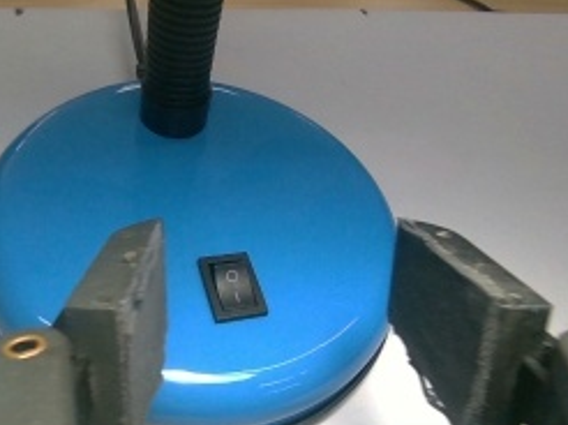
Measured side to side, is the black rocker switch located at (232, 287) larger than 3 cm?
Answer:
No
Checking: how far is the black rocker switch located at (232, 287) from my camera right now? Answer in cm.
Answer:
Around 14 cm
